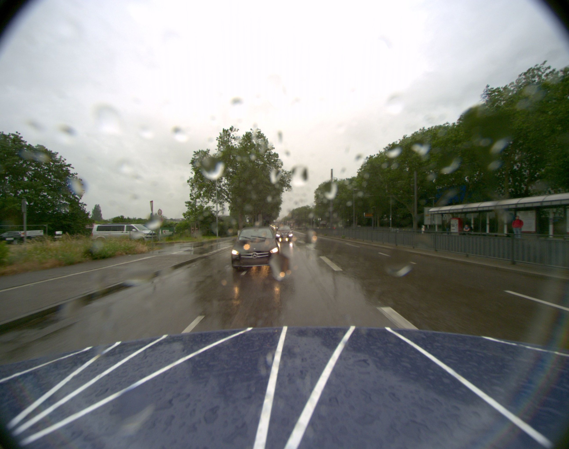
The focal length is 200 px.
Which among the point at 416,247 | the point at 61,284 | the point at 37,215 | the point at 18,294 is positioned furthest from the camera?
the point at 37,215

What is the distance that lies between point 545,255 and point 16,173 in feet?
161

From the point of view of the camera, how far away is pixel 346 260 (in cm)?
915

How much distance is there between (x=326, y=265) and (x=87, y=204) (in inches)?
1723

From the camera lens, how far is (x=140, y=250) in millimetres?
11209

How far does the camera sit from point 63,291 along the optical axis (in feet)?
16.9

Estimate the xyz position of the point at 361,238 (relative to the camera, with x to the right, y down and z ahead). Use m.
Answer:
(6.26, 0.96, 16.47)

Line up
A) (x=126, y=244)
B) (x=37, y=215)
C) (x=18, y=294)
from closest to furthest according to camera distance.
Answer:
(x=18, y=294), (x=126, y=244), (x=37, y=215)

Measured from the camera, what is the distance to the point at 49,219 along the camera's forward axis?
97.2 ft

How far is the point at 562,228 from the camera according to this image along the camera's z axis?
542 inches

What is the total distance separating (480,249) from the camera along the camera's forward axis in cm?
708

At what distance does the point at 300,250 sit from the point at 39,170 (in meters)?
44.5

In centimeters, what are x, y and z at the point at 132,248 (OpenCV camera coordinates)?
(-837, 118, 1093)

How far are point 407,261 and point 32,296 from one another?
46.1 ft

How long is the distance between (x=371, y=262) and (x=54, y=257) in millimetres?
13263

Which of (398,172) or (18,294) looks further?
(398,172)

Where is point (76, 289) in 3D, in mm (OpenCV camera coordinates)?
(-5510, 1647, 5270)

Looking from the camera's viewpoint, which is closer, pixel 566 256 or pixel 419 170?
pixel 566 256

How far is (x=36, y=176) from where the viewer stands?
2921 cm

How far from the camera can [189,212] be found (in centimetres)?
2170

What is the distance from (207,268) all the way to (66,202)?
4080cm

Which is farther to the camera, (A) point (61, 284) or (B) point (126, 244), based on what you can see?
(B) point (126, 244)

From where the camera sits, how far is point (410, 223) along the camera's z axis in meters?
58.0
